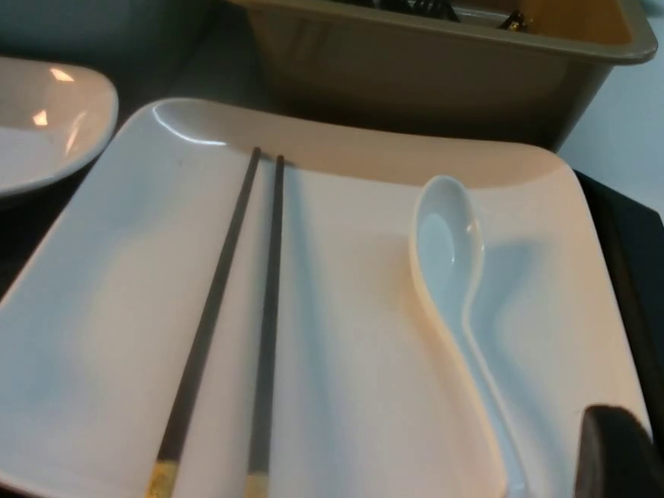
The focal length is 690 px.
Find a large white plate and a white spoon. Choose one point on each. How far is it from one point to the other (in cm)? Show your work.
Large white plate: pixel (354, 293), depth ≈ 30.5 cm
White spoon: pixel (448, 247), depth ≈ 33.7 cm
Difference across the image ≈ 4.8 cm
Depth difference = 33.7 - 30.5 = 3.2 cm
Distance = sqrt(difference across the image^2 + depth difference^2) = sqrt(4.8^2 + 3.2^2) = 5.8 cm
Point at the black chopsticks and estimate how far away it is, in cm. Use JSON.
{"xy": [208, 322], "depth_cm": 28.0}
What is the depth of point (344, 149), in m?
0.38
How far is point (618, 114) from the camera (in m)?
0.49
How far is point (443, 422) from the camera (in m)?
0.26
